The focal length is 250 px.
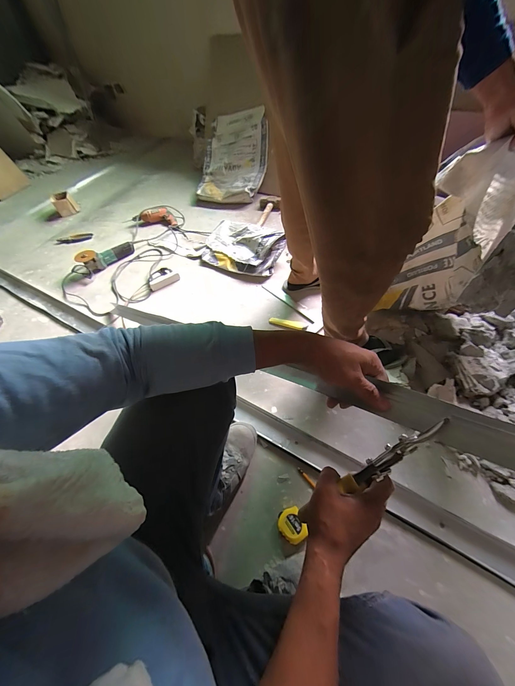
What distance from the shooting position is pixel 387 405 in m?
0.32

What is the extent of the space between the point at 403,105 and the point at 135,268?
1.30 meters

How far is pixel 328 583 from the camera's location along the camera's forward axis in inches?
10.63

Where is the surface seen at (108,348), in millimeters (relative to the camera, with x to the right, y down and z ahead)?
(-175, 6, 290)

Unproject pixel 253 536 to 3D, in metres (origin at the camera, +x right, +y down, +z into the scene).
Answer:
(-0.010, 0.500, 0.637)

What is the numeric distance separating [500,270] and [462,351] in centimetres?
47.2

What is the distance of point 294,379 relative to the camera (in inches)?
16.53

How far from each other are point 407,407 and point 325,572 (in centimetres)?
21.2

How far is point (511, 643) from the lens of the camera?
1.645 ft

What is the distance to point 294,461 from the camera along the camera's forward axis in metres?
0.72

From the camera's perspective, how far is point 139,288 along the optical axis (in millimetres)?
1194

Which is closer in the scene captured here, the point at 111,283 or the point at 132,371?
the point at 132,371

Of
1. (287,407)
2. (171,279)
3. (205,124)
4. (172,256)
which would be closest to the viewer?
(287,407)

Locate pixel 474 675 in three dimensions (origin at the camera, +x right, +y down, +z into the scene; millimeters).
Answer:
(212, 326, 242)

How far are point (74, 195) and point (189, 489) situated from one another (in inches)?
92.26

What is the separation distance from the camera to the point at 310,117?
1.061ft

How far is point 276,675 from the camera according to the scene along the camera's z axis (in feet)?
0.77

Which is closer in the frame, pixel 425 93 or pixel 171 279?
pixel 425 93

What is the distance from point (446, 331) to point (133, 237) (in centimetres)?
171.3

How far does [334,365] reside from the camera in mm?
324

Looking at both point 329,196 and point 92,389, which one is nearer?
point 92,389

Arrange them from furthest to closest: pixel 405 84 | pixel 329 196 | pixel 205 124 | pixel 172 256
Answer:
pixel 205 124 > pixel 172 256 > pixel 329 196 > pixel 405 84

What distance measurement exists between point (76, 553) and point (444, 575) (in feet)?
2.53
